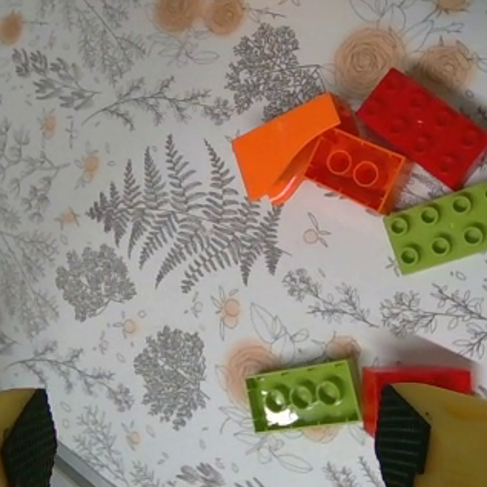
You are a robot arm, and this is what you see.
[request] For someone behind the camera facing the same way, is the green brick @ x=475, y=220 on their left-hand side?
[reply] no
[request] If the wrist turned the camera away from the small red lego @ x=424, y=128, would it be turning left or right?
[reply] left
